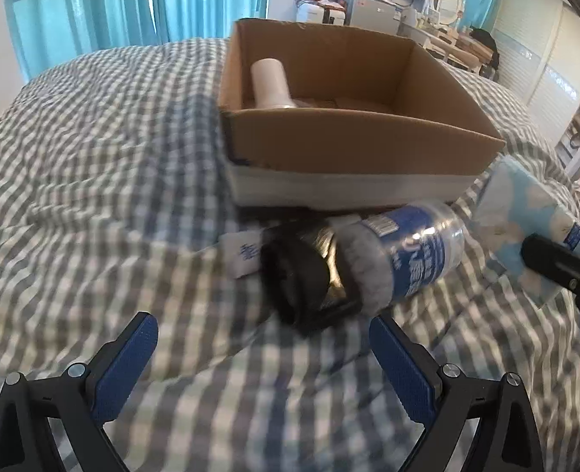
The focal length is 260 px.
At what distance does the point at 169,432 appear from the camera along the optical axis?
0.084m

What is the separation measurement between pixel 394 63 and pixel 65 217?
0.392 meters

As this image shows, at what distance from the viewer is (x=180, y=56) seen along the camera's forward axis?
13.22 inches

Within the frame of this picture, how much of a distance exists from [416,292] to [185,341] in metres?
0.168

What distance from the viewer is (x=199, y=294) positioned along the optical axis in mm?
166

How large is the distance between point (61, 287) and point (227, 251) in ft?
0.431

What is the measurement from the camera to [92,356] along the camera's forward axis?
121mm

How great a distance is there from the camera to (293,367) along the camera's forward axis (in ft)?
0.483

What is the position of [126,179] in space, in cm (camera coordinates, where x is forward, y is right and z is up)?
(18.9, -14.0, 5.0)

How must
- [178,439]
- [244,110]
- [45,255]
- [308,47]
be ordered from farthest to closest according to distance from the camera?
[308,47], [45,255], [244,110], [178,439]

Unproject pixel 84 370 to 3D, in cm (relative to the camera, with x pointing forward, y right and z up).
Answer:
(5.4, -6.3, -4.2)

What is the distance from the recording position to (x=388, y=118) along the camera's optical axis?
0.127 meters

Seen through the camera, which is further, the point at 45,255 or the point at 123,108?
the point at 123,108

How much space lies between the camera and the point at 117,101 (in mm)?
257

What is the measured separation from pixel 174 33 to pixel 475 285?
245.6cm

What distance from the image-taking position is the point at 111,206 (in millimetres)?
174

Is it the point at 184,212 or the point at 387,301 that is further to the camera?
the point at 184,212

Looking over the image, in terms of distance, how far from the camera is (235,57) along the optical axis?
0.180 m

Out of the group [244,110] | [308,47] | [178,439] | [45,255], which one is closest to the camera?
[178,439]

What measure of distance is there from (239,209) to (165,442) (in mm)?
169

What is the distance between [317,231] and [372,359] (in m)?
0.092

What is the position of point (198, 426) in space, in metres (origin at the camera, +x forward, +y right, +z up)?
(0.094, -0.041, -0.091)
